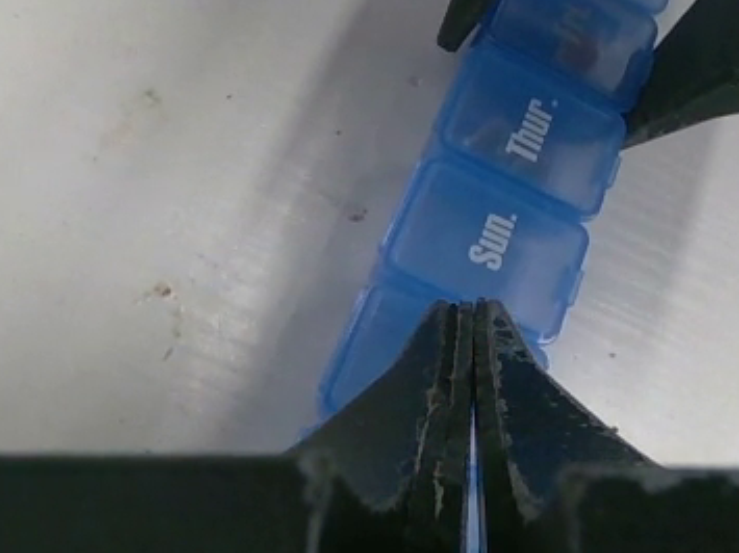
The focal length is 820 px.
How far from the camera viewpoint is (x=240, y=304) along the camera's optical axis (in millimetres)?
172

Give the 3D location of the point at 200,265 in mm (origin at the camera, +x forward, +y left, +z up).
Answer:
(172, 34, 3)

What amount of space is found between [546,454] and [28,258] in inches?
4.82

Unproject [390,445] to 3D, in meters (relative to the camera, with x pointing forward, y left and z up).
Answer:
(0.083, -0.002, -0.017)

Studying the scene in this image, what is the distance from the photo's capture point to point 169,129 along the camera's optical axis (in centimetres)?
17.7

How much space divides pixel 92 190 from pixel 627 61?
4.61 inches

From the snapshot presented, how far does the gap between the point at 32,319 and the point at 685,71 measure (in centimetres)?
13.7

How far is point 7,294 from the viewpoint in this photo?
6.47 inches

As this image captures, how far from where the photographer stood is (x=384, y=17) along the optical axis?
0.192m

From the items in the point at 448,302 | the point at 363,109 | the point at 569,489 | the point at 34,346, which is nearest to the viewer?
the point at 569,489

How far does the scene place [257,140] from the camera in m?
0.180

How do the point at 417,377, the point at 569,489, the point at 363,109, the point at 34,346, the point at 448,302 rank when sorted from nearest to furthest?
the point at 569,489
the point at 417,377
the point at 448,302
the point at 34,346
the point at 363,109

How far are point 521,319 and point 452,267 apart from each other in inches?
0.66

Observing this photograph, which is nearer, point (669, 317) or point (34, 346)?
point (34, 346)

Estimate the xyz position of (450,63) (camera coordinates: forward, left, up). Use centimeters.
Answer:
(19.3, -2.0, 5.1)

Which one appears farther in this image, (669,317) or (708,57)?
(669,317)

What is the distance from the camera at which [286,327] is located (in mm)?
172

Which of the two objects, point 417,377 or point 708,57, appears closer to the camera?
point 417,377

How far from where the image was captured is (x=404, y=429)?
0.088m

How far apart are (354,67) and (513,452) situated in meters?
0.128

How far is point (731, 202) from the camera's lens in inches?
7.83

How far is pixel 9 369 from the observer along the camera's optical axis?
6.36 inches

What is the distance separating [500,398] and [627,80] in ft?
0.348
